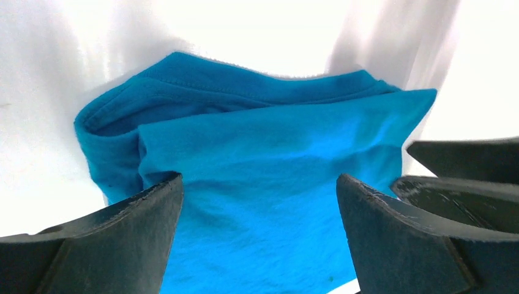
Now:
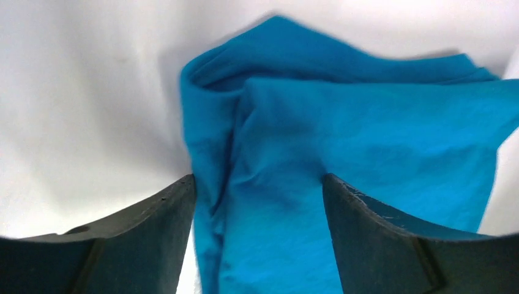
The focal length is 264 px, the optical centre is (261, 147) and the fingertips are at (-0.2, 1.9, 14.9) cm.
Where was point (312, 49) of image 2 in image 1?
[216, 78]
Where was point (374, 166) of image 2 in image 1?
[285, 177]
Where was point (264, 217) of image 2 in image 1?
[183, 233]
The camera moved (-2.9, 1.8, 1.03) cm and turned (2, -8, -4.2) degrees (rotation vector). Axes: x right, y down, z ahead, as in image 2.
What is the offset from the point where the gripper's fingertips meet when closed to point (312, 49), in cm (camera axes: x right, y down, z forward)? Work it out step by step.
Match in image 1: (216, 78)
Lens distortion: small
With the camera's turn undone = (216, 78) rotated by (-2, 8, 4.2) degrees = (258, 87)
Disparity in x = 258 - 312 = -54 px
Pixels from centre = 258 - 261 = -3 px
Depth = (focal length * move right - pixels from centre * move ahead) / disparity = (264 * (-2.9) - (-3) * 1.03) / (-54) = (-765.6 - (-3.09)) / (-54) = -762.51 / (-54) = 14.1 cm
Right of the camera = (x - centre x) * depth / focal length = (312 - 261) * 14.1 / 264 = 2.7 cm
Down from the camera = (y - centre y) * depth / focal length = (49 - 147) * 14.1 / 264 = -5.2 cm
Offset = (right, down, depth) - fingertips = (2.7, -5.2, 14.1) - (-0.2, 1.9, 14.9) = (2.9, -7.1, -0.8) cm
If I closed now, would that point be between the fingertips? no
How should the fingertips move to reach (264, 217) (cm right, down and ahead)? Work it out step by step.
Match in image 1: (183, 233)
Lens distortion: small
With the camera's turn undone = (183, 233) rotated by (-2, 8, 4.2) degrees = (215, 236)
Disparity in x = 215 - 264 = -49 px
Pixels from centre = 215 - 261 = -46 px
Depth = (focal length * move right - pixels from centre * move ahead) / disparity = (264 * (-2.9) - (-46) * 1.03) / (-49) = (-765.6 - (-47.38)) / (-49) = -718.22 / (-49) = 14.7 cm
Right of the camera = (x - centre x) * depth / focal length = (264 - 261) * 14.7 / 264 = 0.2 cm
Down from the camera = (y - centre y) * depth / focal length = (217 - 147) * 14.7 / 264 = 3.9 cm
Offset = (right, down, depth) - fingertips = (0.2, 3.9, 14.7) - (-0.2, 1.9, 14.9) = (0.4, 2.0, -0.2) cm
If I closed now, would that point be between the fingertips? maybe
